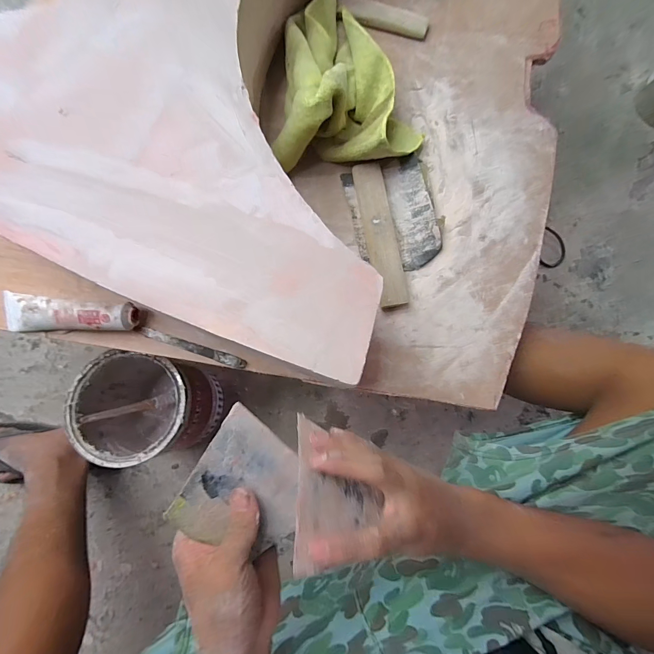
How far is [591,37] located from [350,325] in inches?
44.54

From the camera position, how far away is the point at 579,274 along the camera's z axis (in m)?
0.73

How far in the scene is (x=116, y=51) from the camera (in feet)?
1.13

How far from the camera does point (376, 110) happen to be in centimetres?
44.6

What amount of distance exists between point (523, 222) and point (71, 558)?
785mm

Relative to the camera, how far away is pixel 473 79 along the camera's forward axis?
0.50m

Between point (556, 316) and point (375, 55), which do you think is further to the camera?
point (556, 316)

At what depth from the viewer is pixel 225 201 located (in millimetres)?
317

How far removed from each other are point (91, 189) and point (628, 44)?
4.122 feet

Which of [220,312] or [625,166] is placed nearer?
[220,312]

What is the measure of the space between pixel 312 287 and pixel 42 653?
1.738 feet

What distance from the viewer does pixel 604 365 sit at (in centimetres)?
39.2

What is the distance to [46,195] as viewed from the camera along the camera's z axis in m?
0.32

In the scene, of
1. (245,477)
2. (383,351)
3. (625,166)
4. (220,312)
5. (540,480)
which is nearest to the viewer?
(245,477)

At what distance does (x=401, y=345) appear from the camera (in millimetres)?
429

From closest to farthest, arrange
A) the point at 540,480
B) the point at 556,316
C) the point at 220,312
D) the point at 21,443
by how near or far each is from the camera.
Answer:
the point at 220,312 < the point at 540,480 < the point at 21,443 < the point at 556,316

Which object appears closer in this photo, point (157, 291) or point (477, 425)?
point (157, 291)

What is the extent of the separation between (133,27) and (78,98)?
0.315 ft

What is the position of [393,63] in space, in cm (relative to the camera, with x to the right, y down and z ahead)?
(10.1, -40.0, 50.7)

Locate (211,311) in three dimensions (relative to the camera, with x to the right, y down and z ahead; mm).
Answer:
(-104, -14, 300)

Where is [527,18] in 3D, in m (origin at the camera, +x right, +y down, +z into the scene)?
(0.311, -0.478, 0.518)

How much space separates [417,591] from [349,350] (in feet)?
0.81

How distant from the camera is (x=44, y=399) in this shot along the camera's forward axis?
0.67 m
